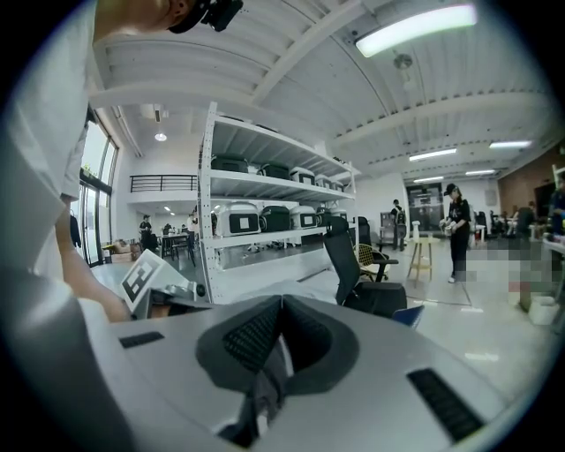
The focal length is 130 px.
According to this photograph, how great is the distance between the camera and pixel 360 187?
15.393ft

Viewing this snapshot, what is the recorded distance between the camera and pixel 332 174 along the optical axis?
2.009 m

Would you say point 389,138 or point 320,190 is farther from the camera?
point 389,138

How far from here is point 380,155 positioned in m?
3.040

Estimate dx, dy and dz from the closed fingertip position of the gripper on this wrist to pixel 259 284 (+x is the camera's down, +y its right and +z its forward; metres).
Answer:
(0.386, -0.177, 0.868)

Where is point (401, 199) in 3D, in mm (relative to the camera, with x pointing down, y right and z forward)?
(-970, 4065, 3696)

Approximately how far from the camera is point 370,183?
4409 mm

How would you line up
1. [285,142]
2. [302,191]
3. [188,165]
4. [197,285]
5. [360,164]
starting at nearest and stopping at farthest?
[197,285] → [285,142] → [302,191] → [360,164] → [188,165]

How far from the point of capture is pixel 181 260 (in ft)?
10.472

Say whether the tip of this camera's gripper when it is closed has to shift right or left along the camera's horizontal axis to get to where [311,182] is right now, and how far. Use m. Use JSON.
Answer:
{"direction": "right", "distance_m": 0.309}

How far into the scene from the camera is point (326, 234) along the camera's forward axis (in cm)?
100.2

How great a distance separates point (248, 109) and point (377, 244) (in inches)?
117.80

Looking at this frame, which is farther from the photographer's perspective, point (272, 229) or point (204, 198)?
point (272, 229)

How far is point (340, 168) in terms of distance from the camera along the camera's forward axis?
5.652 feet

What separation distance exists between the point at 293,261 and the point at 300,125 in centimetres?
218.8

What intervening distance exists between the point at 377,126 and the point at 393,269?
9.084 ft

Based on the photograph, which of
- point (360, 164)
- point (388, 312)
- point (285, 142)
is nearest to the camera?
point (388, 312)

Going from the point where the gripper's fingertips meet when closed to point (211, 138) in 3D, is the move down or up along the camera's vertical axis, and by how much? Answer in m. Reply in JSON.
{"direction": "up", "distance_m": 0.627}

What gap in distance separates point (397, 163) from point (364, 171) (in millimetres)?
1102

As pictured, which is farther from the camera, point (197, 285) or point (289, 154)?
point (289, 154)

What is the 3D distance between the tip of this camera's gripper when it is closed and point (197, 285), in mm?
126

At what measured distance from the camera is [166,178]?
4690mm

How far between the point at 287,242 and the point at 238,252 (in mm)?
1711

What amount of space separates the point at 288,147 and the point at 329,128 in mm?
1750

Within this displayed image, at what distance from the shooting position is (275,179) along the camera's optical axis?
0.998 metres

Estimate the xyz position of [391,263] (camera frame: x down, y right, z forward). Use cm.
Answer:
(33.7, 101.7, 103.8)

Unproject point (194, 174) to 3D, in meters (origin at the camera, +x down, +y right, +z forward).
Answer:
(-2.502, -4.159, 5.305)
